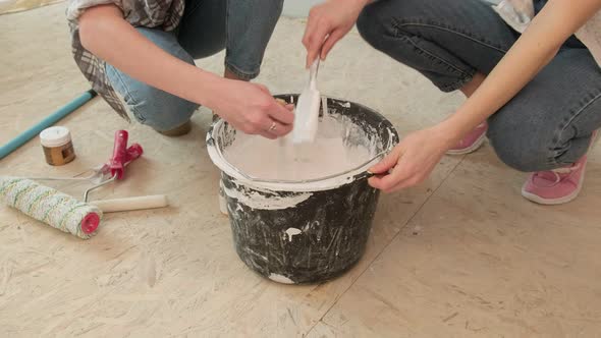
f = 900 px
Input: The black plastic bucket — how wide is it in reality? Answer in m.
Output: 0.35 metres.
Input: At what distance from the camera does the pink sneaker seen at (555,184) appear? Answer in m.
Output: 1.87 metres.
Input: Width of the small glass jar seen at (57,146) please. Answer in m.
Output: 0.06 metres.
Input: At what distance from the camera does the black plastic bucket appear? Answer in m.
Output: 1.54 metres.
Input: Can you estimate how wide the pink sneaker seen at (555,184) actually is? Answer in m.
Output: 0.07 metres.
